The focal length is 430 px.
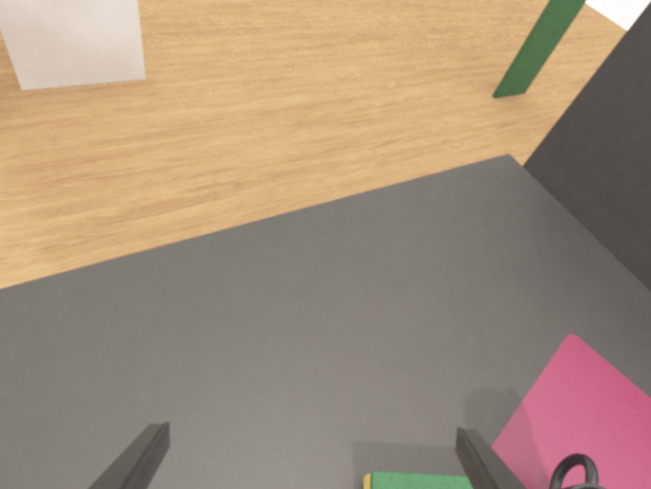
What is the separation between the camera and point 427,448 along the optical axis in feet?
1.42

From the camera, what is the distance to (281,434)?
1.343ft

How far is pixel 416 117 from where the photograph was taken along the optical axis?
232.8 centimetres

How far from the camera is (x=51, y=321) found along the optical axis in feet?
1.39

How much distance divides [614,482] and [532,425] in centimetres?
9.5

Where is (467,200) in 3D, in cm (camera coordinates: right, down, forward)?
(22.4, -7.0, 67.9)

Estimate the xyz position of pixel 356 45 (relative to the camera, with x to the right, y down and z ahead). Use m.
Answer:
(0.194, -1.236, 2.666)

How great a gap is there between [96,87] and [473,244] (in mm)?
1891

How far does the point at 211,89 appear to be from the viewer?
6.791ft

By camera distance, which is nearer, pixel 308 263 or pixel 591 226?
pixel 308 263

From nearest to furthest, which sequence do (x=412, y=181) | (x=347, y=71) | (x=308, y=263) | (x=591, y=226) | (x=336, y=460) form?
1. (x=336, y=460)
2. (x=308, y=263)
3. (x=412, y=181)
4. (x=591, y=226)
5. (x=347, y=71)

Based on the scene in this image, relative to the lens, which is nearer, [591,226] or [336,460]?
[336,460]

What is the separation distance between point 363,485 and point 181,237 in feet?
4.17

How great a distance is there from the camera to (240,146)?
1.87 meters

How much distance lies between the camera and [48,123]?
1.70m

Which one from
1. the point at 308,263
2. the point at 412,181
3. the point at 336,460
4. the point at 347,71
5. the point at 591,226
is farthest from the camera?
the point at 347,71

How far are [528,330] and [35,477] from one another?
536 millimetres

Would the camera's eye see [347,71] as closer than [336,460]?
No

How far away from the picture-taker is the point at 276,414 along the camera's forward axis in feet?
1.37

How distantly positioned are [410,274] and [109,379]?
360 mm

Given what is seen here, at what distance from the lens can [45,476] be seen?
350 millimetres

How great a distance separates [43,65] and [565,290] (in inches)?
79.62

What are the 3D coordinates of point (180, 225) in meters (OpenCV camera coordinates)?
(-0.521, -0.070, 1.554)
